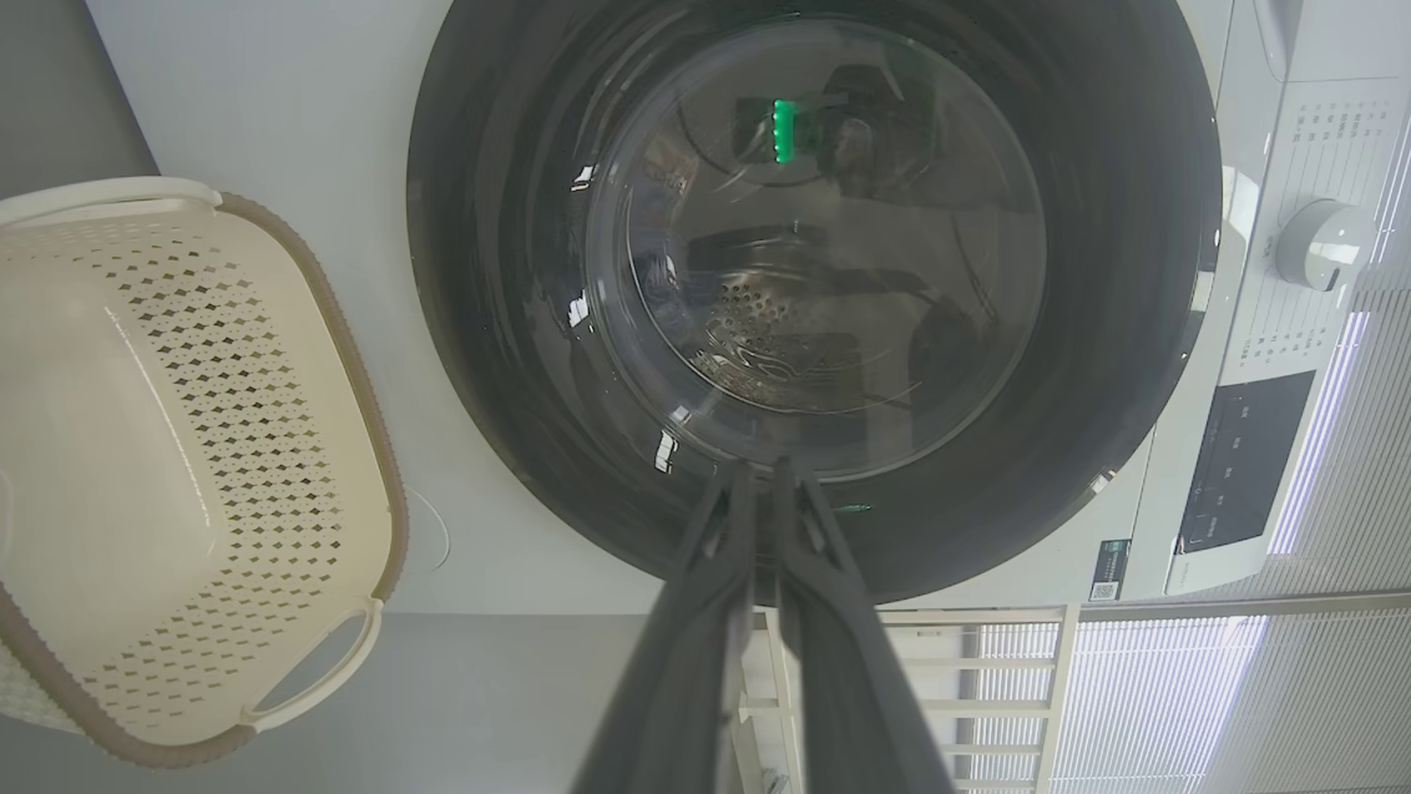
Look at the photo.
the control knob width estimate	2.2 in
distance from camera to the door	14.7 in
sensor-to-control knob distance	15.8 in
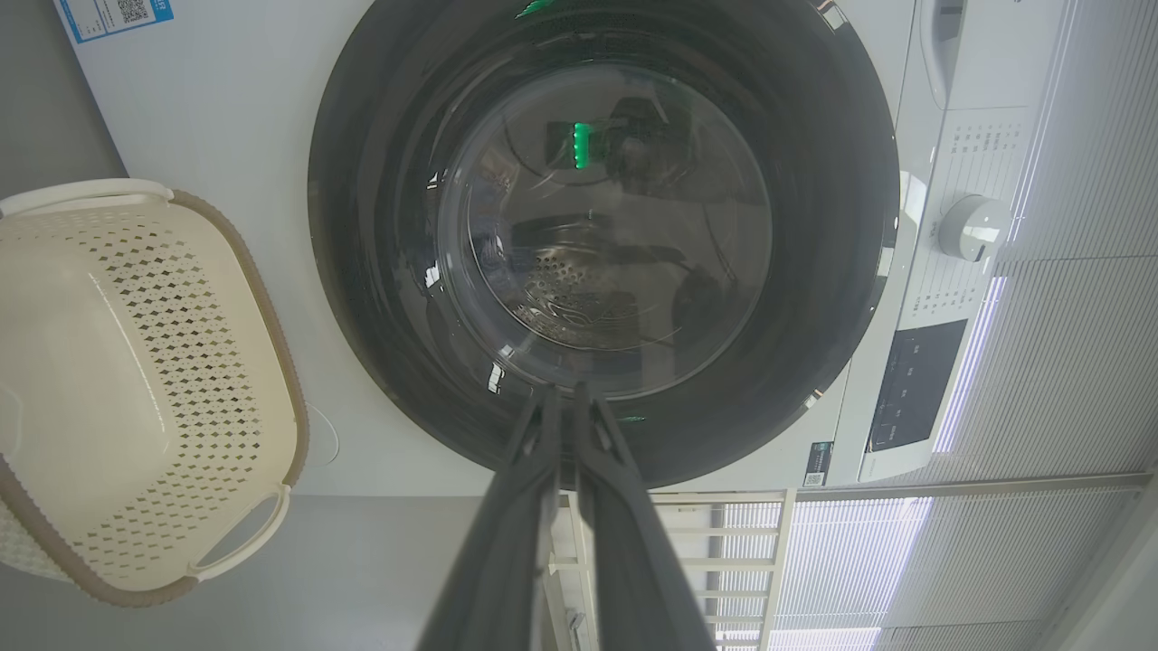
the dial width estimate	2.3 in
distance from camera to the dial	15.8 in
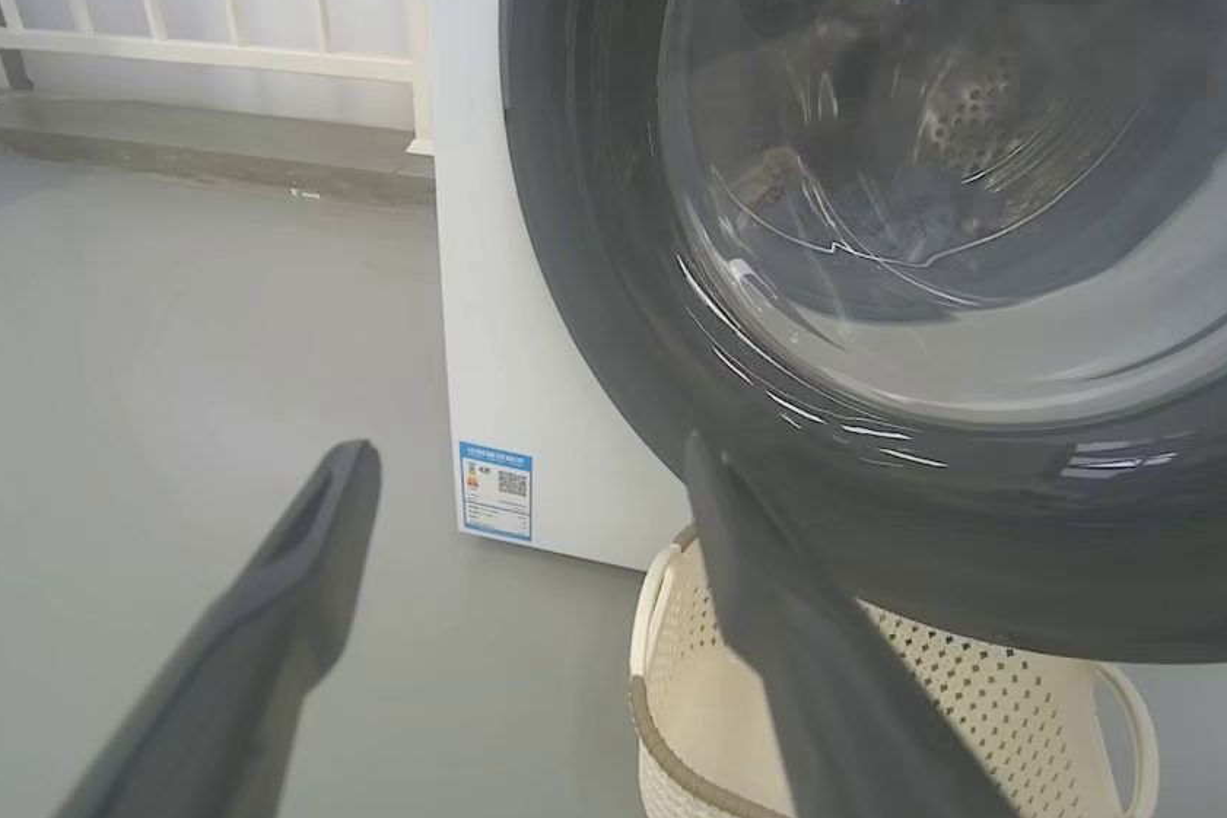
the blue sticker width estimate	2.8 in
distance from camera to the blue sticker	25.6 in
